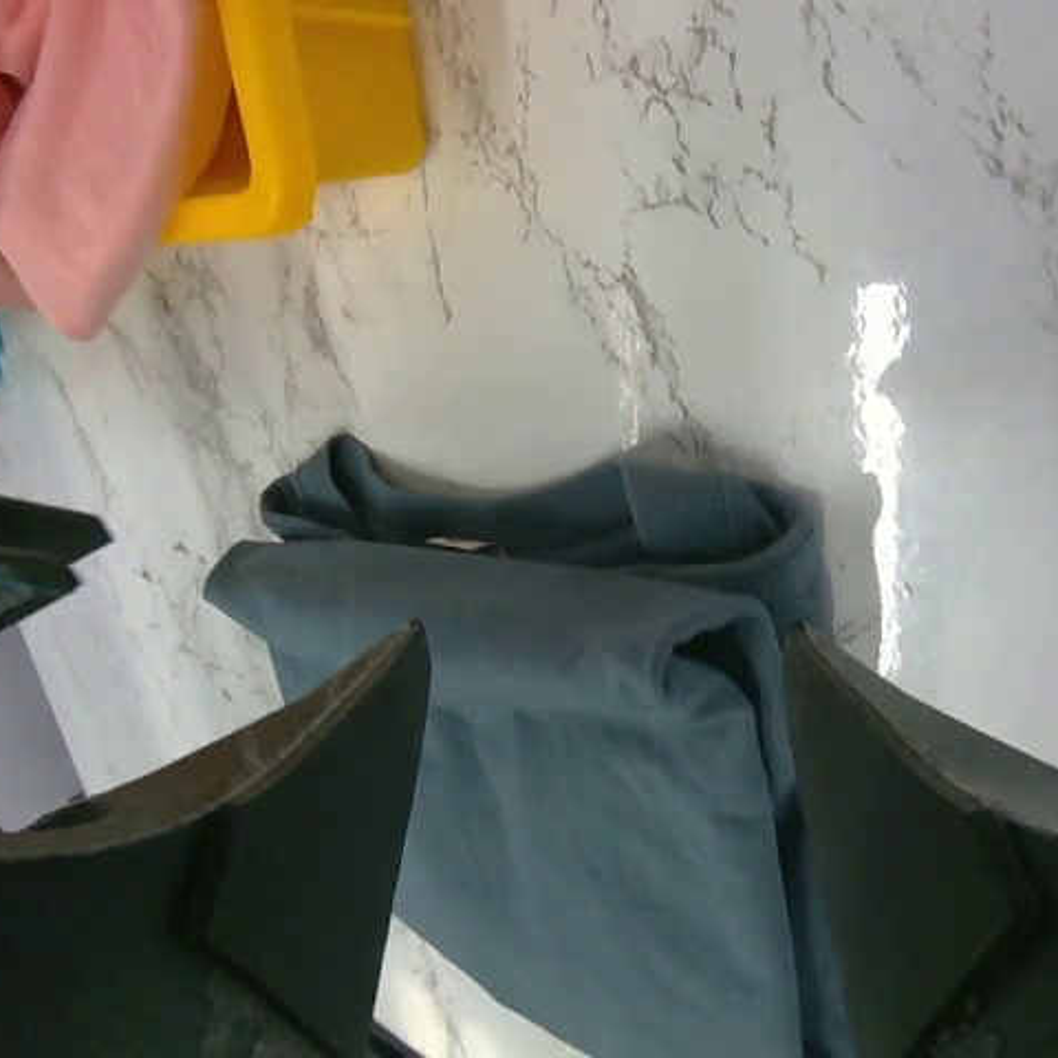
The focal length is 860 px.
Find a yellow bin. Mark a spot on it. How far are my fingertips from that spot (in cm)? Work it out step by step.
Where the fingertips would meet: at (604, 651), depth ≈ 14.9 cm
Yellow bin: at (314, 78), depth ≈ 21.1 cm
Ahead = object depth - fingertip depth = 21.1 - 14.9 = 6.2 cm
Right of the fingertips ≈ -7.2 cm
Down from the fingertips ≈ -13.3 cm
Distance = sqrt(ahead^2 + right^2 + down^2) = sqrt(6.2^2 + (-7.2)^2 + (-13.3)^2) = 16.3 cm
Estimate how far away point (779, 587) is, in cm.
21.0
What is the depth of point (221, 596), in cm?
33.1
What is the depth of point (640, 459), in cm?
24.7
